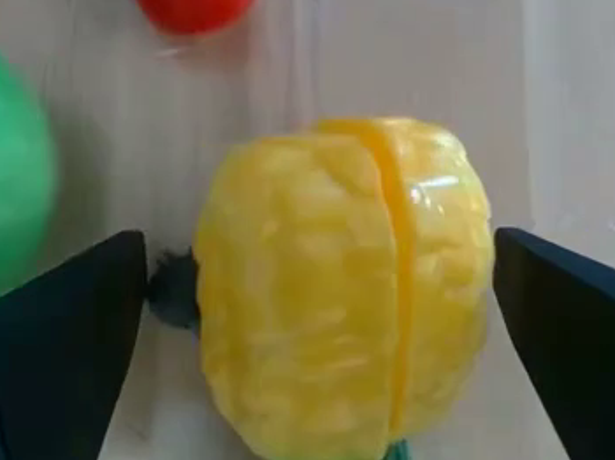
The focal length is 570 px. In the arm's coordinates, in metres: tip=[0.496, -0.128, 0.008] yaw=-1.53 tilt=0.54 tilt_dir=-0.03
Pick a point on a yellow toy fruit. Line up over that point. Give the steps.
Yellow toy fruit: pixel (345, 239)
Spot straight below the gripper: (325, 254)
Offset right in the image ≈ -0.001 m
Offset up in the image ≈ 0.002 m
Image right, in the arm's axes = (cos(yaw), sin(yaw)) = (cos(-1.53), sin(-1.53)) = (0.041, -0.999)
Image up, in the arm's axes = (-sin(yaw), cos(yaw)) = (0.999, 0.041)
Move = offset right · image right + offset up · image up = -0.001 · (0.041, -0.999) + 0.002 · (0.999, 0.041) = (0.002, 0.001) m
New position = tip + move = (0.496, -0.128) + (0.002, 0.001) = (0.498, -0.127) m
Distance to move = √(0.002² + 0.001²) = 0.002 m
Lined up already (within 0.02 m)? 0.002 < 0.02, so yes
